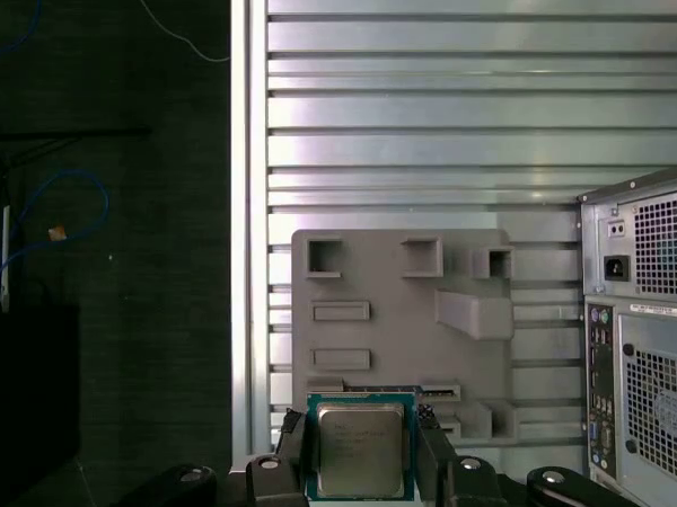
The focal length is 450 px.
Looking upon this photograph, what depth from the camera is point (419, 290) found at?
443 mm

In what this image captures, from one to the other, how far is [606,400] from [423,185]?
0.266 metres

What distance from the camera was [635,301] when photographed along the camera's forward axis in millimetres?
378

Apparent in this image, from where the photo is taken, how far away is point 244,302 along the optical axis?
0.444 metres

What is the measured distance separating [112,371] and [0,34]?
1.044 m

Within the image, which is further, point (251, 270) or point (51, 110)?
point (51, 110)

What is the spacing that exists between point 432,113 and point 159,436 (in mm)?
1198

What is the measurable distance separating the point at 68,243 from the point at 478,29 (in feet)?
4.113

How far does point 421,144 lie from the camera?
457 millimetres

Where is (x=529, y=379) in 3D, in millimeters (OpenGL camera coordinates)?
(193, -127, -449)

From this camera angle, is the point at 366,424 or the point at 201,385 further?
the point at 201,385

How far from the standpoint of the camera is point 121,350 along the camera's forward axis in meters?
1.265

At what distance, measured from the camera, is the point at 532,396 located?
0.448 meters

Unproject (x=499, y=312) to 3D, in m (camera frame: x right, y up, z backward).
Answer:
(0.110, -0.040, -0.305)

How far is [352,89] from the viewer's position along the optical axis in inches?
18.05

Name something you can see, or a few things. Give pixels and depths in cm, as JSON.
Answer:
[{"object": "cpu", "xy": [360, 451], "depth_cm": 14.8}, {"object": "grey fixture plate", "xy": [403, 317], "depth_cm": 44.2}]

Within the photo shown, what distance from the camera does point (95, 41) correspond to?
1.302 meters

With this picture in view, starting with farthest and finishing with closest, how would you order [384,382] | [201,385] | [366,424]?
[201,385]
[384,382]
[366,424]
